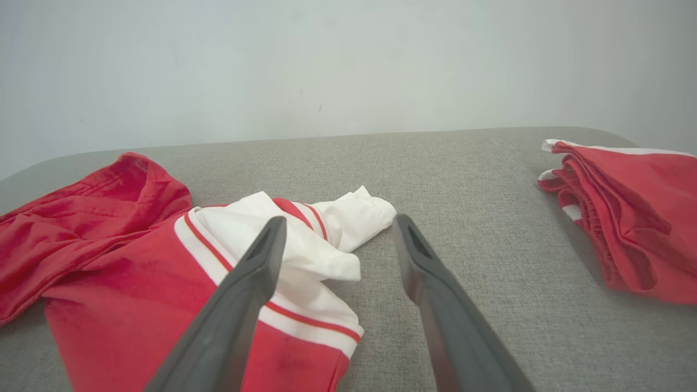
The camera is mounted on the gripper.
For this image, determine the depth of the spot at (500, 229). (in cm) 21.3cm
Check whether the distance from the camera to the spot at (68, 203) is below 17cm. No
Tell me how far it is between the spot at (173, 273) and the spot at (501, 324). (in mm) 206mm
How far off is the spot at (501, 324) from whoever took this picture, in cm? 15.8cm
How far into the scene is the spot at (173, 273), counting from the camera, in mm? 164mm
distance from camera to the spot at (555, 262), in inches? 7.3in
